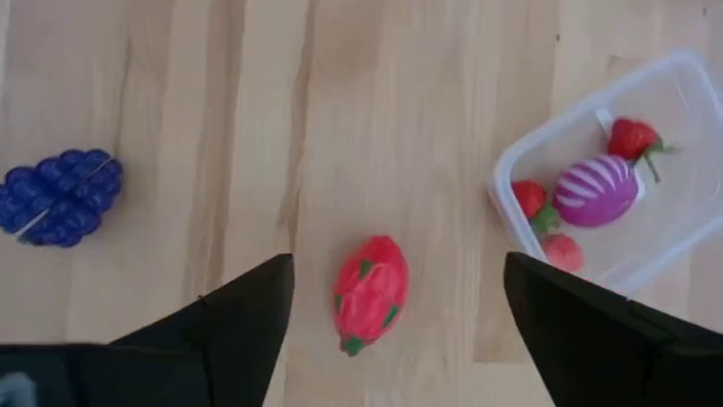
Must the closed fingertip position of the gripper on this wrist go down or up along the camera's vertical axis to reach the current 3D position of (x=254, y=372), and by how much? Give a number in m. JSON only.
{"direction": "down", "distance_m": 0.018}

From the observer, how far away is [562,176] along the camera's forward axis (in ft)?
0.844

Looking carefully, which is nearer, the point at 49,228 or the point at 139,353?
the point at 139,353

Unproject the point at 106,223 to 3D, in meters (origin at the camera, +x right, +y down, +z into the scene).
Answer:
(-0.167, 0.012, 0.236)

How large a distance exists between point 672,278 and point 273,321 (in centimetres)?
35.7

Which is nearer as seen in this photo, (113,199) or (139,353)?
(139,353)

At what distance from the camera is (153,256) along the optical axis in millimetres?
241

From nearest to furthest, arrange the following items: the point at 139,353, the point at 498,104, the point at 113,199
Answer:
the point at 139,353, the point at 113,199, the point at 498,104

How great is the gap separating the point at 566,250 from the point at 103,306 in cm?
31.7

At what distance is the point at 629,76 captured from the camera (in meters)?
0.294

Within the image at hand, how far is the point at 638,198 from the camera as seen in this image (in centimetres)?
29.7

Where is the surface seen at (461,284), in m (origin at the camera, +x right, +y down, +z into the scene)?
(0.074, 0.059, 0.274)

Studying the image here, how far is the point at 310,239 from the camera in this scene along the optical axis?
0.256m

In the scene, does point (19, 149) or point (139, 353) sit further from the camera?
point (19, 149)

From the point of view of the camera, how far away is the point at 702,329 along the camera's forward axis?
0.202 feet

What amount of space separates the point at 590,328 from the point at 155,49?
0.279m

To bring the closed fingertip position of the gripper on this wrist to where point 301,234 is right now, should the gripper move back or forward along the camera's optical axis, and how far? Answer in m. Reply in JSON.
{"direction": "forward", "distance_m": 0.146}

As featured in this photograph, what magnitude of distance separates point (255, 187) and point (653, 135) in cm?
29.1

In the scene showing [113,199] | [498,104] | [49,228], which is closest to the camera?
[49,228]

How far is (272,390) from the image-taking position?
254mm

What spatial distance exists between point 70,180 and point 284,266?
17.6 cm

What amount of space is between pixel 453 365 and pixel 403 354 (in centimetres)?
4.0

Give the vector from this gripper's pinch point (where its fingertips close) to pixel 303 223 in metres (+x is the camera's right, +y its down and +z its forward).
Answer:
(-0.052, -0.006, 0.146)

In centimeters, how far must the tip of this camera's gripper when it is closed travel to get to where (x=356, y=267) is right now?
12.0

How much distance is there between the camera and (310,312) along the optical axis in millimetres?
257

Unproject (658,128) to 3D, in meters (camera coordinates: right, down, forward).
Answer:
(0.245, -0.064, 0.300)

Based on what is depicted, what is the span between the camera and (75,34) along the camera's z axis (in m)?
0.232
